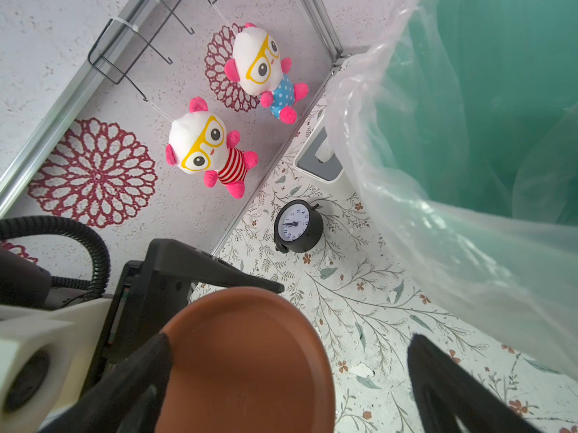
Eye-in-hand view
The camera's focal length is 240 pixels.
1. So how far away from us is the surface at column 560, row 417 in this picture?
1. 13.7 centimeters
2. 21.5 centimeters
2.
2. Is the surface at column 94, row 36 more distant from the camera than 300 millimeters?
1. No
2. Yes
2.
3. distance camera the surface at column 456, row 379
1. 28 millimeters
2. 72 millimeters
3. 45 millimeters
2.
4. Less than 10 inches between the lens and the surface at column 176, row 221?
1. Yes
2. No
2.
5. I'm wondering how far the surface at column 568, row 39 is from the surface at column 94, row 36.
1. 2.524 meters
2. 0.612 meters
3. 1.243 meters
2.
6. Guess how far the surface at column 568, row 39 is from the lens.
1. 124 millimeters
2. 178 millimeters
2.
